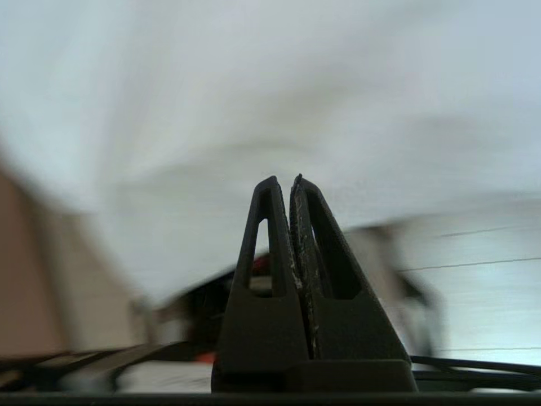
**In this picture, how far from the camera is the point at <230, 65> in cm? Format: JSON**
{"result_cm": 18.9}

**How far is the point at <29, 70> from the point at <230, 65> in cm? Format: JSON**
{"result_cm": 13.4}

**Estimate the distance between the camera and the point at <29, 70>. (Unit: cm) Format: JSON**
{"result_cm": 22.1}

**What is the depth value of the point at <302, 18> in cm? Format: JSON**
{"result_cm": 17.0}

**Find the distance between the point at <13, 285> and the camera. (Unit: cm) Format: JSON**
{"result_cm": 98.2}

**Going by depth from the camera, is the point at <103, 175> the nearer one relative to the point at <170, 92>? Format: JSON**
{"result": false}

